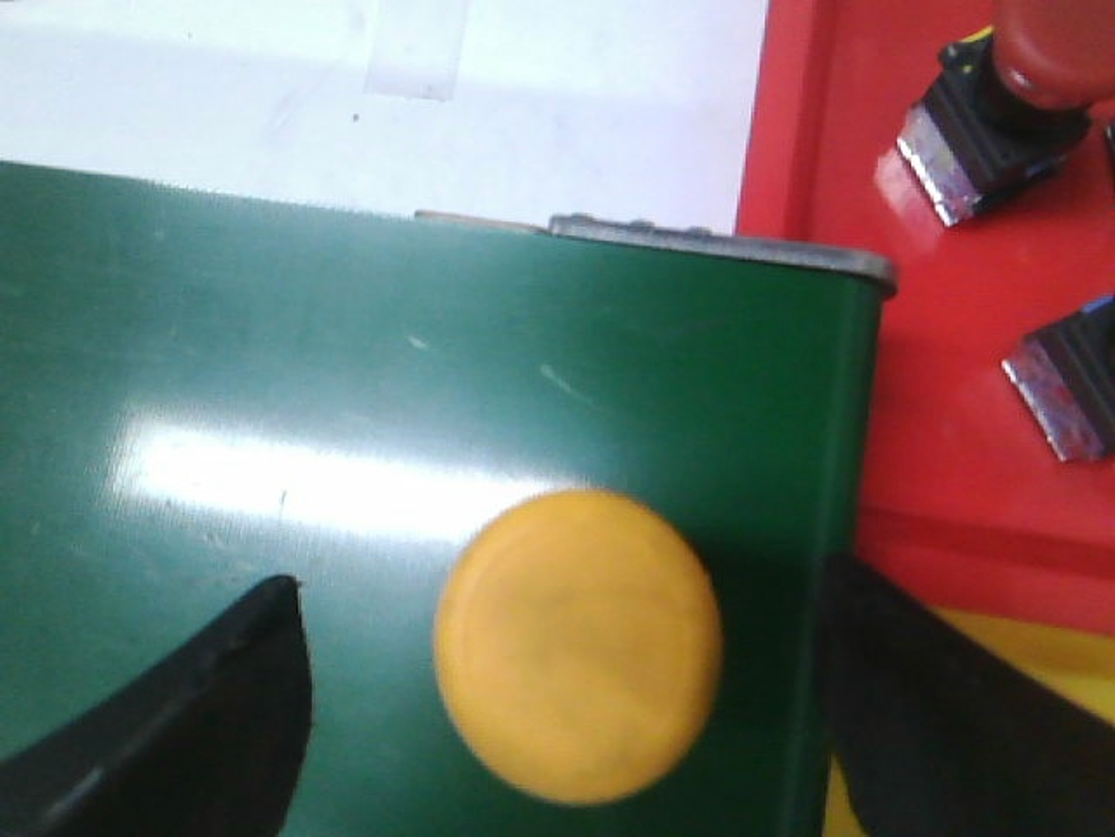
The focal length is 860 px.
The range from the camera to the yellow button at (x=579, y=626) is 4.4in.
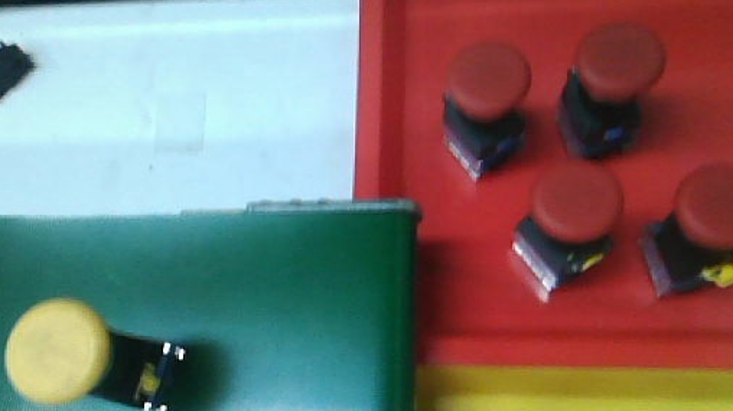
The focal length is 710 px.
The range from the camera to the yellow button at (x=58, y=348) is 10.0in.
